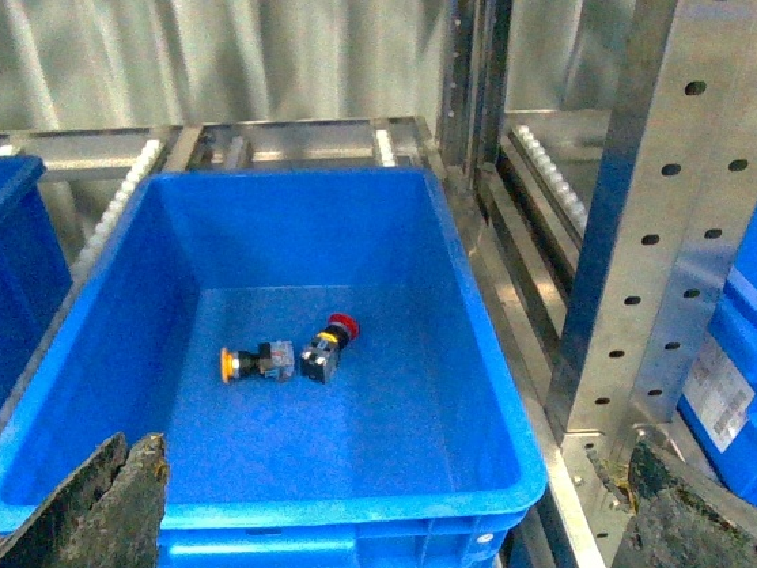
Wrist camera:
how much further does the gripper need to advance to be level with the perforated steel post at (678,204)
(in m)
0.272

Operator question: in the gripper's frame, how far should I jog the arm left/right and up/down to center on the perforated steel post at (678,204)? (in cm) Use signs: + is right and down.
20.5, 3.4

